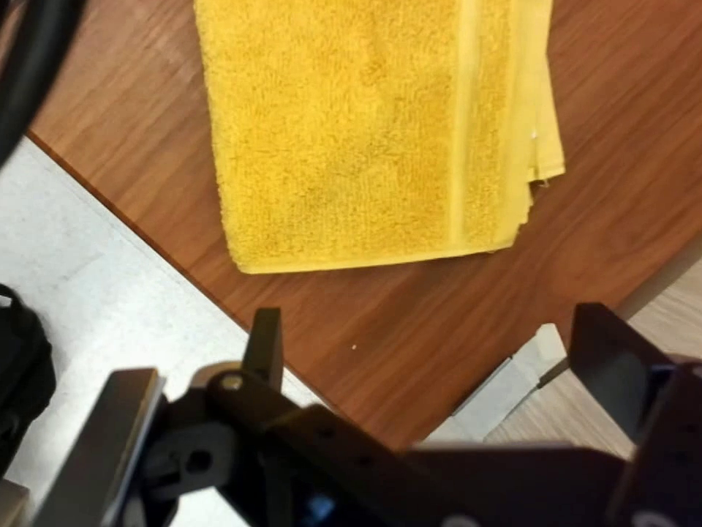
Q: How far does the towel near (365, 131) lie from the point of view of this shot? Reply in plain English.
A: Estimated at 249 millimetres.
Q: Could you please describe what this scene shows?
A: A folded yellow towel lies on a brown wood-grain surface, seen from above. Dark gripper parts fill the lower edge of the view. A pale floor and part of a black object are visible on the left.
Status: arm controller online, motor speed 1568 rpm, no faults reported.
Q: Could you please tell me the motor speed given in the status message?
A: The reported motor speed is 1568 rpm.
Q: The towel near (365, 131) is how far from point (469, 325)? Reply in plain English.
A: roughly 122 millimetres
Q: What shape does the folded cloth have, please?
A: The visible part of the folded cloth is roughly rectangular.
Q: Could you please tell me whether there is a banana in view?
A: No, there is no banana in view.
